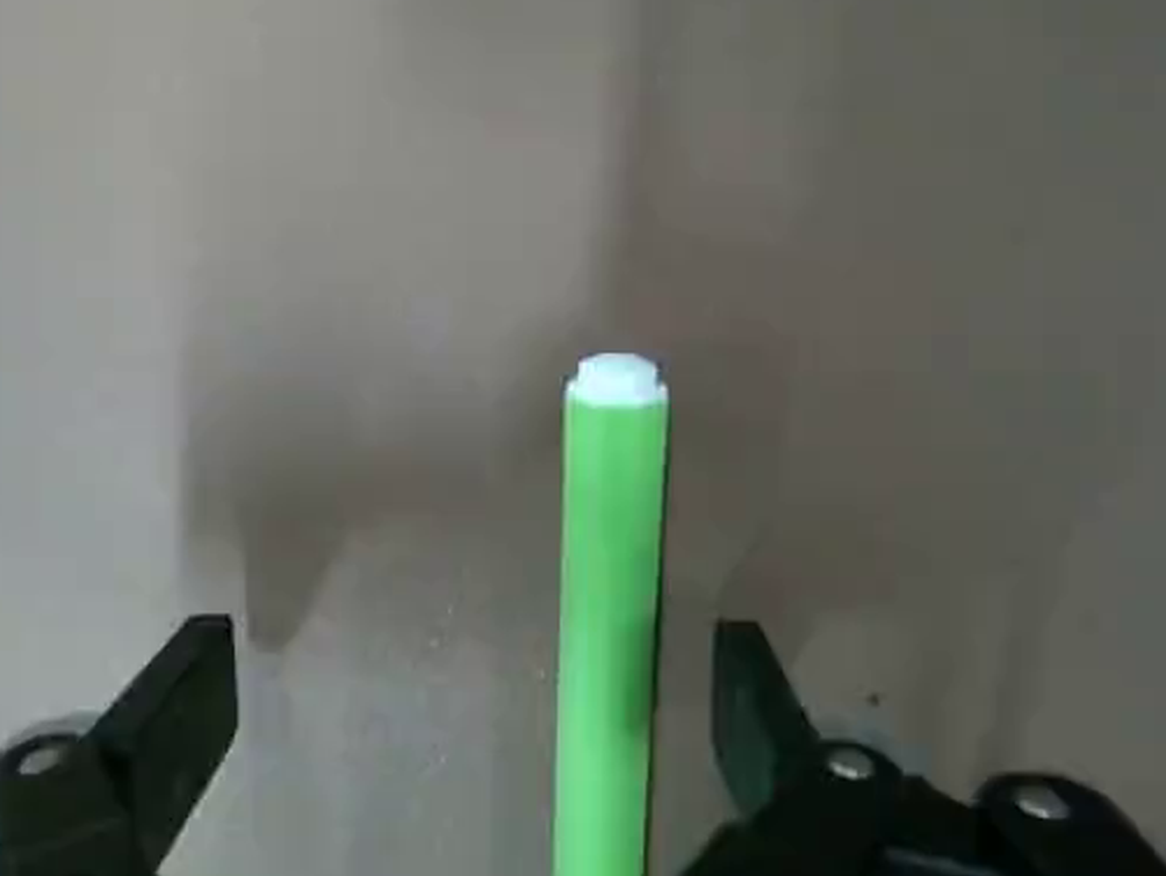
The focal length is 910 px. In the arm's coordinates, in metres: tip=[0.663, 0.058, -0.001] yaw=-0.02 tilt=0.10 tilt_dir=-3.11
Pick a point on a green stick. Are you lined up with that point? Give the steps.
Green stick: at (612, 616)
Going straight down, the gripper lands at: (479, 639)
Offset right in the picture ≈ 0.023 m
Offset up in the picture ≈ 0.008 m
Picture right, in the arm's axes = (cos(yaw), sin(yaw)) = (cos(-0.02), sin(-0.02)) = (1.000, -0.020)
Picture up, in the arm's axes = (-sin(yaw), cos(yaw)) = (0.020, 1.000)
Move = offset right · picture right + offset up · picture up = 0.023 · (1.000, -0.020) + 0.008 · (0.020, 1.000) = (0.023, 0.008) m
New position = tip + move = (0.663, 0.058) + (0.023, 0.008) = (0.686, 0.066) m
Distance to move = √(0.023² + 0.008²) = 0.024 m
Lined up (within 0.02 m)? 0.024 ≥ 0.02, so no
